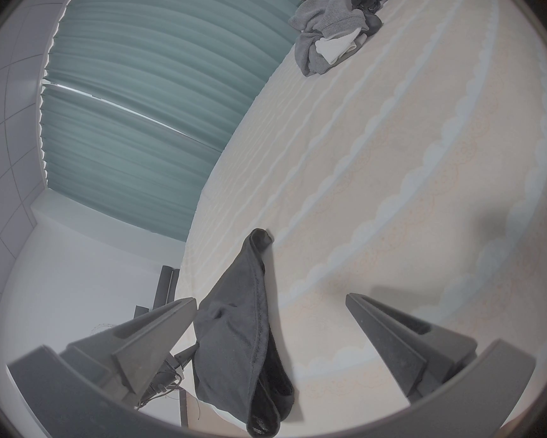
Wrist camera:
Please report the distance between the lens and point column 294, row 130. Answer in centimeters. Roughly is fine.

29 cm

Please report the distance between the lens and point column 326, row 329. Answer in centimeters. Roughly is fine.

12 cm

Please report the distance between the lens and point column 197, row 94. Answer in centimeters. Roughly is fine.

113 cm

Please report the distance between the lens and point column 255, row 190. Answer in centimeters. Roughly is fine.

34 cm

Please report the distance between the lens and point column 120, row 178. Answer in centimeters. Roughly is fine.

147 cm

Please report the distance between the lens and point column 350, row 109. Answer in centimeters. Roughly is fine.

18 cm

